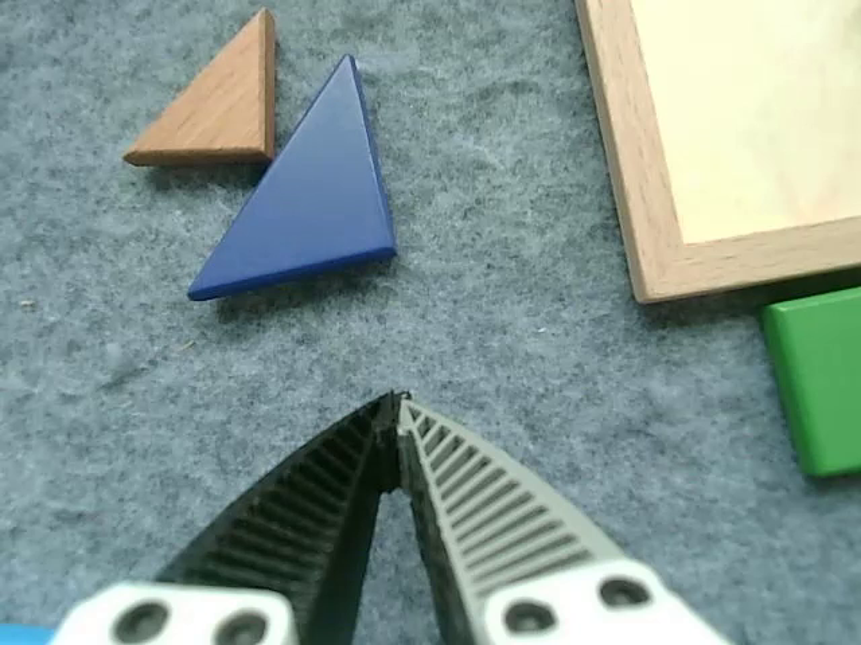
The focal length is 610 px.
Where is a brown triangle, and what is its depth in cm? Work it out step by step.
Pixel: (219, 121)
Endpoints: (192, 82), (271, 156)
Apparent size = √((271 − 192)² + (156 − 82)²) = 108 px
True size ≈ 2.5 cm
Distance = focal length × true size ÷ apparent size = 610 × 2.5 ÷ 108 = 14.1 cm
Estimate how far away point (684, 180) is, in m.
0.13
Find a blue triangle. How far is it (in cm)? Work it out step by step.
Pixel: (315, 215)
Endpoints: (265, 173), (390, 257)
Apparent size = √((390 − 265)² + (257 − 173)²) = 151 px
True size ≈ 3.4 cm
Distance = focal length × true size ÷ apparent size = 610 × 3.4 ÷ 151 = 13.7 cm
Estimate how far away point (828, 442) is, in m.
0.12
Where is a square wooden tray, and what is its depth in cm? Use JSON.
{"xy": [728, 100], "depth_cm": 13.1}
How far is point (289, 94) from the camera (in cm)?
14.6
